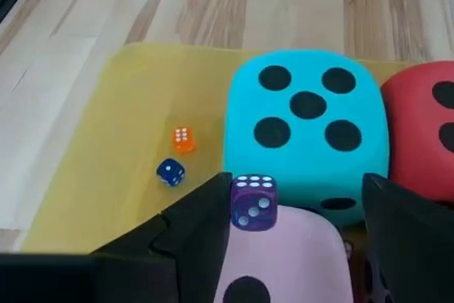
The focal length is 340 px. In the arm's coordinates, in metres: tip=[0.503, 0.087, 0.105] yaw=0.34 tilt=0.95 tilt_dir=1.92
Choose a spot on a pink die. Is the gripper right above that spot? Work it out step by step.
Pink die: pixel (276, 267)
Spot straight below the gripper: (293, 219)
Gap right in the image ≈ -0.007 m
Gap up in the image ≈ -0.019 m
Image right, in the arm's axes = (cos(yaw), sin(yaw)) = (cos(0.34), sin(0.34)) = (0.943, 0.333)
Image up, in the arm's axes = (-sin(yaw), cos(yaw)) = (-0.333, 0.943)
Move = gap right · image right + gap up · image up = -0.007 · (0.943, 0.333) + (-0.019) · (-0.333, 0.943) = (0.000, -0.020) m
Goal = tip + move = (0.503, 0.087) + (0.000, -0.020) = (0.503, 0.067) m
Distance to move = √(0.000² + (-0.020)²) = 0.02000 m
Lined up (within 0.02 m)? 0.02000 ≥ 0.02, so no
